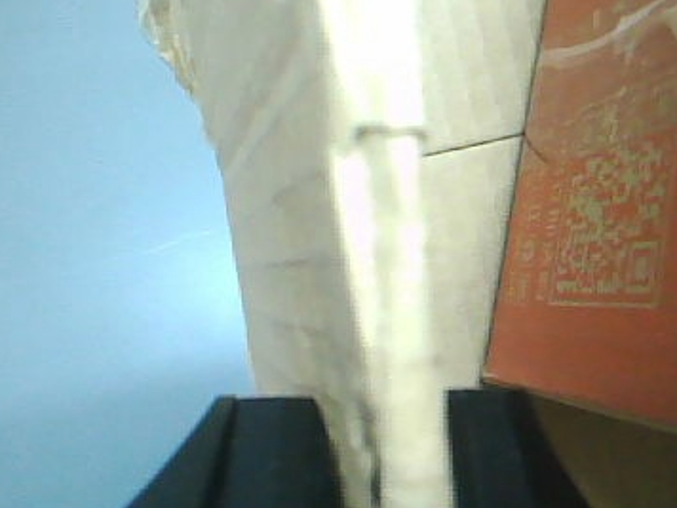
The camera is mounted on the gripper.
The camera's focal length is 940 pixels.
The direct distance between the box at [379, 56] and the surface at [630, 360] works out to 16.5 centimetres.
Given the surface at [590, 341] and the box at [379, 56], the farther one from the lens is the surface at [590, 341].
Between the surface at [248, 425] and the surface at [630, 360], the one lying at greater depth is the surface at [630, 360].
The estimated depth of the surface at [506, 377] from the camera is 26.3 centimetres.
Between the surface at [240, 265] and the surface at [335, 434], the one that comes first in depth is the surface at [335, 434].
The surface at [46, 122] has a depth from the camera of 113.7 centimetres.
